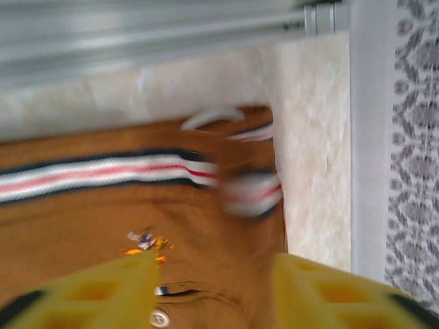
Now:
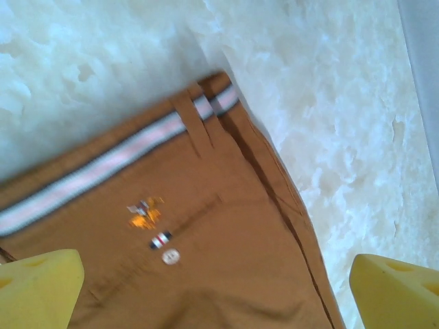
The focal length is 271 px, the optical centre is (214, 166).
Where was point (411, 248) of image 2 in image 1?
out of view
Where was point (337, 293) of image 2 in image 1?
out of view
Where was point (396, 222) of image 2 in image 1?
out of view
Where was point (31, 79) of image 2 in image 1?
out of view
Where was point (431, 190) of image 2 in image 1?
out of view
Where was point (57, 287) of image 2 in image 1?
on the gripper
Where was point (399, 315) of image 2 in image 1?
on the gripper
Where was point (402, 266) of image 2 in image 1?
on the gripper
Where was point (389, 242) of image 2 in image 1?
out of view
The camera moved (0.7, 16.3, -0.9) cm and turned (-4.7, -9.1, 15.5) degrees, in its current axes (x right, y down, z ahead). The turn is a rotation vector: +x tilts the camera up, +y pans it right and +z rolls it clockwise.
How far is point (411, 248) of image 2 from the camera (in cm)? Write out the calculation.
Match in image 1: out of view, so can't triangulate
Estimated depth: about 45.0 cm
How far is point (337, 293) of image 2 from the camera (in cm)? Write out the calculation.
Match in image 1: out of view, so can't triangulate
Estimated depth: about 38.5 cm
